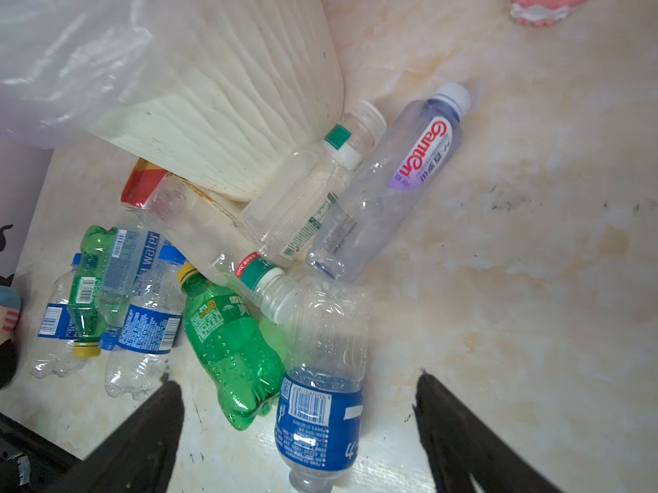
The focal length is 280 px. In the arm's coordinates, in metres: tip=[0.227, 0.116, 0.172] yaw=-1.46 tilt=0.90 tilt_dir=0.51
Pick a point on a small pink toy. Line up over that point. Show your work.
Small pink toy: pixel (536, 17)
Spot straight below the gripper: (388, 364)
Offset right in the image ≈ 0.155 m
Offset up in the image ≈ 0.264 m
Image right, in the arm's axes = (cos(yaw), sin(yaw)) = (cos(-1.46), sin(-1.46)) = (0.111, -0.994)
Image up, in the arm's axes = (-sin(yaw), cos(yaw)) = (0.994, 0.111)
Move = offset right × image right + offset up × image up = 0.155 × (0.111, -0.994) + 0.264 × (0.994, 0.111) = (0.280, -0.125) m
Goal = tip + move = (0.227, 0.116) + (0.280, -0.125) = (0.507, -0.009) m
Length of the move = √(0.280² + (-0.125)²) = 0.307 m
Already lined up (within 0.02 m)? 0.307 ≥ 0.02, so no
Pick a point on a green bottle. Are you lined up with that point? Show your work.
Green bottle: pixel (237, 356)
Spot straight below the gripper: (388, 364)
Offset right in the image ≈ -0.118 m
Offset up in the image ≈ 0.005 m
Image right, in the arm's axes = (cos(yaw), sin(yaw)) = (cos(-1.46), sin(-1.46)) = (0.111, -0.994)
Image up, in the arm's axes = (-sin(yaw), cos(yaw)) = (0.994, 0.111)
Move = offset right × image right + offset up × image up = -0.118 × (0.111, -0.994) + 0.005 × (0.994, 0.111) = (-0.008, 0.118) m
Goal = tip + move = (0.227, 0.116) + (-0.008, 0.118) = (0.219, 0.234) m
Length of the move = √((-0.008)² + 0.118²) = 0.118 m
Lined up (within 0.02 m)? 0.118 ≥ 0.02, so no
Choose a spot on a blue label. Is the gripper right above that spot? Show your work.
Blue label: pixel (319, 418)
Spot straight below the gripper: (388, 364)
Offset right in the image ≈ -0.039 m
Offset up in the image ≈ -0.030 m
Image right, in the arm's axes = (cos(yaw), sin(yaw)) = (cos(-1.46), sin(-1.46)) = (0.111, -0.994)
Image up, in the arm's axes = (-sin(yaw), cos(yaw)) = (0.994, 0.111)
Move = offset right × image right + offset up × image up = -0.039 × (0.111, -0.994) + (-0.030) × (0.994, 0.111) = (-0.034, 0.035) m
Goal = tip + move = (0.227, 0.116) + (-0.034, 0.035) = (0.193, 0.151) m
Length of the move = √((-0.034)² + 0.035²) = 0.049 m
Lined up (within 0.02 m)? 0.049 ≥ 0.02, so no
